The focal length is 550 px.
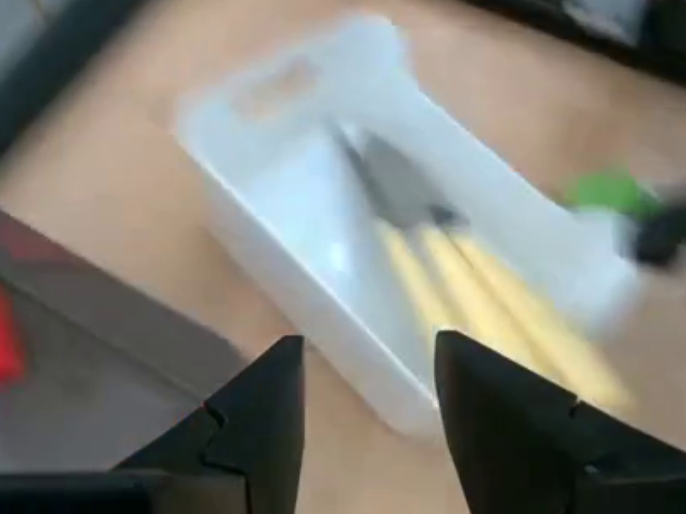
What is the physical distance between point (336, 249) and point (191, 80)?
153 millimetres

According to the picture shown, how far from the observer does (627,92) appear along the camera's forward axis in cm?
42.1

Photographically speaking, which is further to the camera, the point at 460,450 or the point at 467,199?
the point at 467,199

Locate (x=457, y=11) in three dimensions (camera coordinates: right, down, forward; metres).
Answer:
(0.088, -0.192, 0.432)

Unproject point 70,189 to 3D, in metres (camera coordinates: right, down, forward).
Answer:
(-0.156, -0.038, 0.306)

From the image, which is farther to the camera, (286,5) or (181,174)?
(286,5)

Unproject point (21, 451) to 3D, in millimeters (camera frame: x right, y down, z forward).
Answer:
(-145, 88, 240)

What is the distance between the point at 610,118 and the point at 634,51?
66 millimetres

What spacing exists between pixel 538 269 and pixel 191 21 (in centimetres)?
28.5

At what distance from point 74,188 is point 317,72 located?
153 mm

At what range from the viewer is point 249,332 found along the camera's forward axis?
286 mm

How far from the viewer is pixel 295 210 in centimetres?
32.1

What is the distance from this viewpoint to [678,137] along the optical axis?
15.99 inches

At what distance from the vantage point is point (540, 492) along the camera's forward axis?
0.068 m

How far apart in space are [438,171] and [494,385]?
24.4cm

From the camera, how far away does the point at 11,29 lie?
4.626 ft

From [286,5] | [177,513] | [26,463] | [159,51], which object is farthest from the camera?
[286,5]

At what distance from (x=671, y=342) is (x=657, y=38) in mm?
236

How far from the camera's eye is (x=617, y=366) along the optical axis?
1.029ft

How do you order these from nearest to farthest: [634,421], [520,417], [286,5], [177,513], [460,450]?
[177,513]
[520,417]
[460,450]
[634,421]
[286,5]

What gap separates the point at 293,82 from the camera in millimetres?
296

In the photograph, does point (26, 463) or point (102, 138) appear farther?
point (102, 138)

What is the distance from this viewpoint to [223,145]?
0.302 meters
